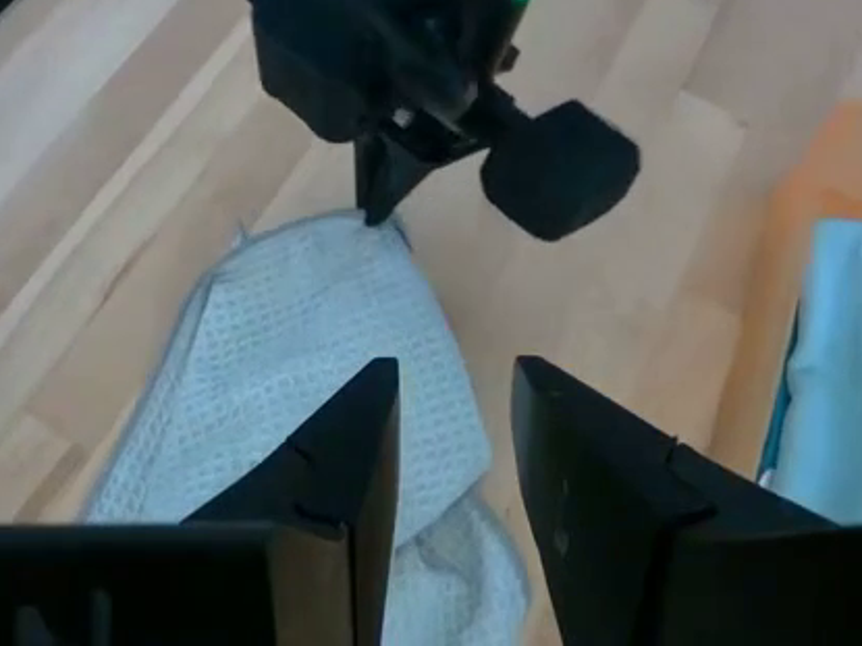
[INFO] end effector approach distance the pale blue towel at (860,418) (mm): 196
[INFO] the pale blue towel at (860,418) left-right relation to gripper: right
